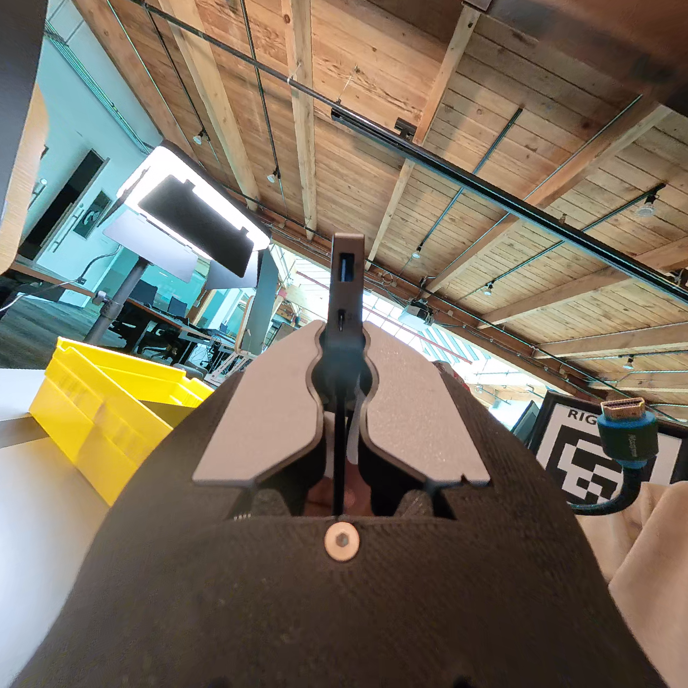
**Question:** Which sits closer to the camera, the spot at (583, 506) or the spot at (555, 352), in this frame?
[A] the spot at (583, 506) [B] the spot at (555, 352)
**Answer:** [A] the spot at (583, 506)

**Question:** Which sits closer to the camera, the spot at (661, 280) or the spot at (202, 52), in this frame?
[A] the spot at (661, 280) [B] the spot at (202, 52)
**Answer:** [A] the spot at (661, 280)

**Question:** Which sits closer to the camera, the spot at (580, 270) or the spot at (560, 144), in this frame?
[A] the spot at (580, 270) [B] the spot at (560, 144)
**Answer:** [B] the spot at (560, 144)

**Question:** Could you estimate how far the spot at (444, 505) is from the camera?
[A] 0.02 m [B] 0.03 m [C] 0.06 m [D] 0.01 m
**Answer:** [C] 0.06 m

